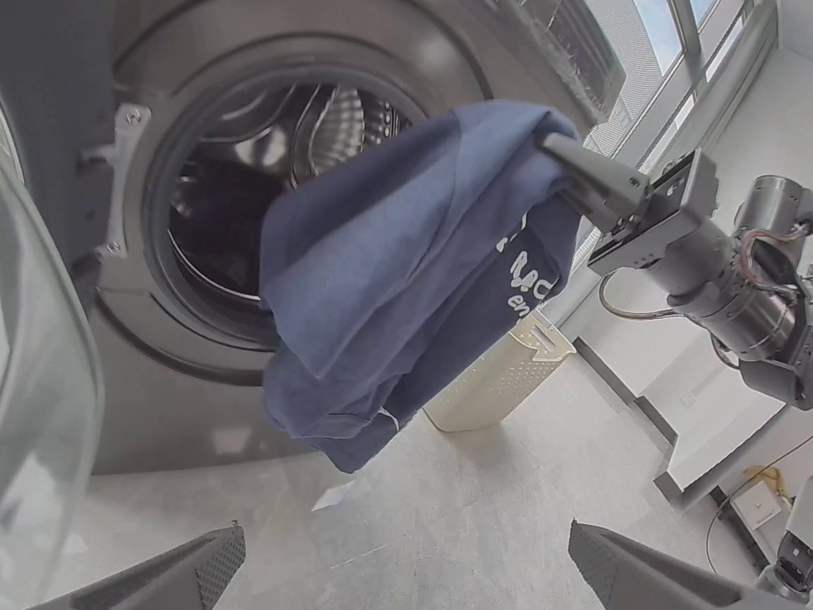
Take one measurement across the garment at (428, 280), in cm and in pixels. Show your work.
True span ≈ 16.7 cm
Opposite edges: (330, 170), (488, 348)
Apparent span = sqrt((488 - 330)^2 + (348 - 170)^2) = 238 px
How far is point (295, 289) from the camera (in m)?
0.191
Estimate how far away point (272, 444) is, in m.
0.585
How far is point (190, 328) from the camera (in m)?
0.344
